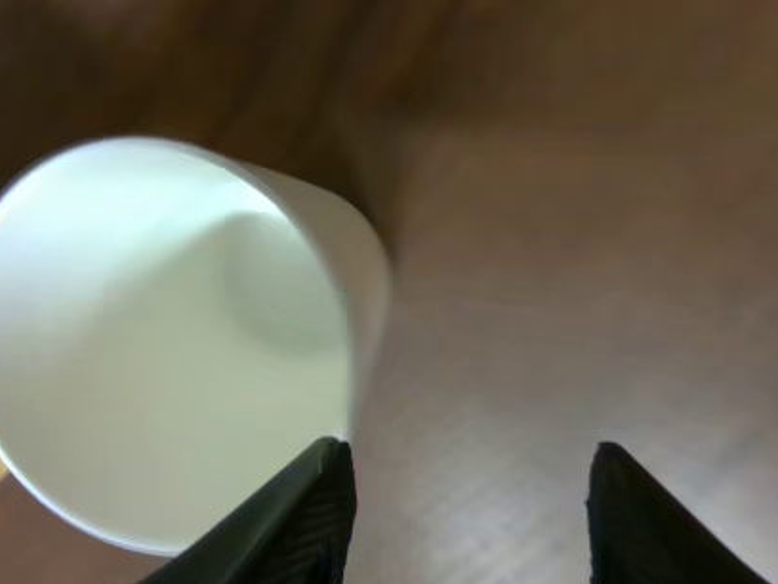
**Question:** Side of the whitish cup at (174, 296) with respect to the end effector: left or right?
**Answer:** Left

**Question:** How far must the end effector move forward until its tips are level with the whitish cup at (174, 296)?
**Answer:** 83 mm

